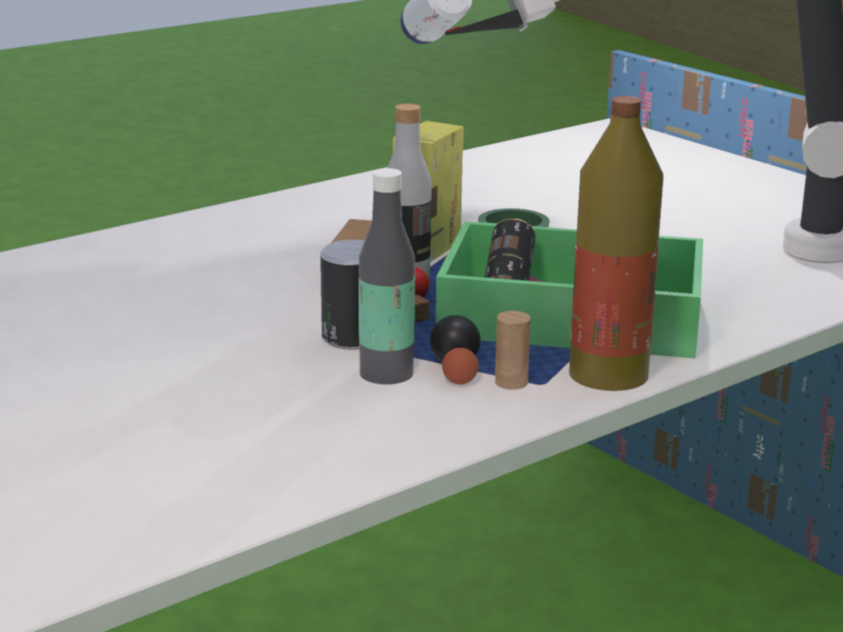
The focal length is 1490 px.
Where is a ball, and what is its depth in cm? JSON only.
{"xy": [460, 366], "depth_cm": 159.3}
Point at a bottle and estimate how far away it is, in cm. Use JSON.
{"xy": [616, 255], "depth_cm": 154.6}
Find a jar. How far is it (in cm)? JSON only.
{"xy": [431, 18], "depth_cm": 198.6}
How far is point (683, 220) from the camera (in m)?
2.132
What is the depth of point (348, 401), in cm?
157.4
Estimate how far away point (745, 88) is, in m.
2.396
